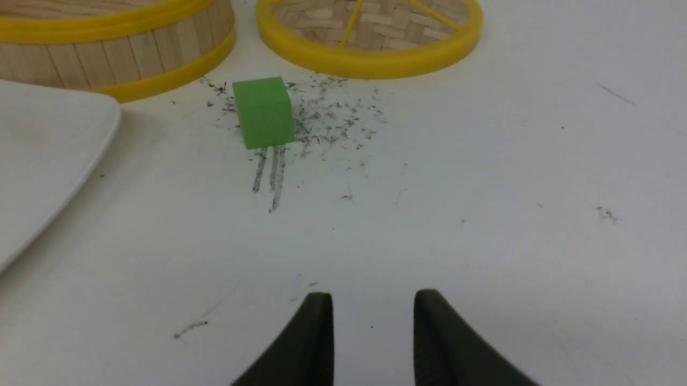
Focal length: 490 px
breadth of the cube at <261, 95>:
3.6cm.
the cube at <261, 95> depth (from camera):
33.0cm.
